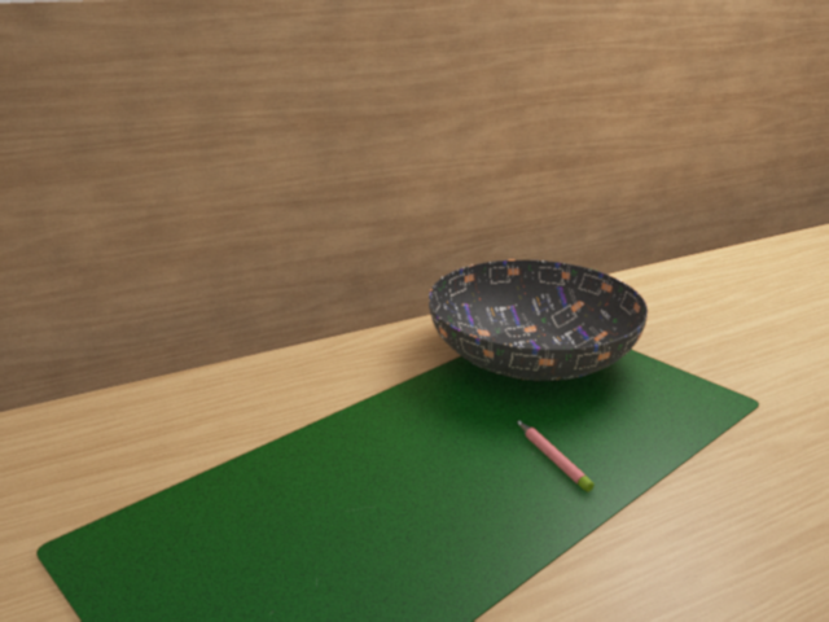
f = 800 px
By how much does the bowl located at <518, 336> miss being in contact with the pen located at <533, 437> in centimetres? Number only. 5.6
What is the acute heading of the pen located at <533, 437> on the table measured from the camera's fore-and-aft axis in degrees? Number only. 26
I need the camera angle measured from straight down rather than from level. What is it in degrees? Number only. 65
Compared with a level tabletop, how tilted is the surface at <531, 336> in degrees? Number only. 1
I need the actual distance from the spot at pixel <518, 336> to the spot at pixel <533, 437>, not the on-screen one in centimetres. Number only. 23.4
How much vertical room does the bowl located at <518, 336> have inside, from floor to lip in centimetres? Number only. 7.2
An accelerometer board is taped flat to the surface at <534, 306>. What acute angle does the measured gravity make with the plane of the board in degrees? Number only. 55
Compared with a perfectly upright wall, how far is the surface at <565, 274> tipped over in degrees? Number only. 11
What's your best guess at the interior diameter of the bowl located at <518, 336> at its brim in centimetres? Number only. 25.1
